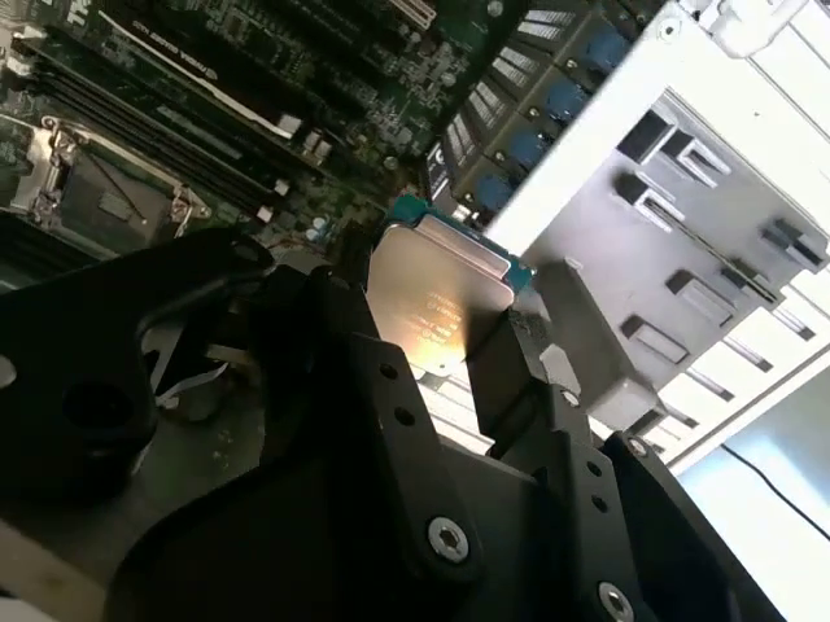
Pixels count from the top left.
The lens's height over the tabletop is 0.322 meters.
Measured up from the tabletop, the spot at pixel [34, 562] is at 0.287 meters.
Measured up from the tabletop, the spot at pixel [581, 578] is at 0.285 meters.
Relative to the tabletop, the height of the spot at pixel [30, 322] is 0.262 meters.
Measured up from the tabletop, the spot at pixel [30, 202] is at 0.000 meters.
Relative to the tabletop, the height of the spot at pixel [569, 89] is 0.131 meters.
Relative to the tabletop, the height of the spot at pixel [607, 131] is 0.165 meters.
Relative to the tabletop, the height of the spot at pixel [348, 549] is 0.282 meters.
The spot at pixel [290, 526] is 0.280 meters above the tabletop.
